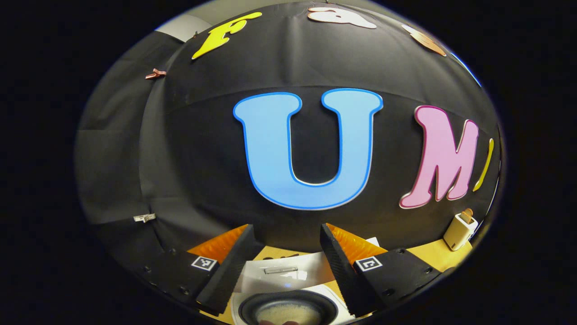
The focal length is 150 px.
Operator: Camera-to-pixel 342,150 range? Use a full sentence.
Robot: Along the camera's viewing axis, pixel 342,150 is 29.1 cm out.
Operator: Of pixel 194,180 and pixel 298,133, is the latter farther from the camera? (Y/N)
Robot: N.
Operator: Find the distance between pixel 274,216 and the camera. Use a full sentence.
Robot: The estimated depth of pixel 274,216 from the camera is 39.3 cm.
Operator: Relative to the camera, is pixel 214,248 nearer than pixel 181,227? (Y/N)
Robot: Y.
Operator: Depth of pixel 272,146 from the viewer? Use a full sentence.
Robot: The picture puts pixel 272,146 at a depth of 32.8 cm.
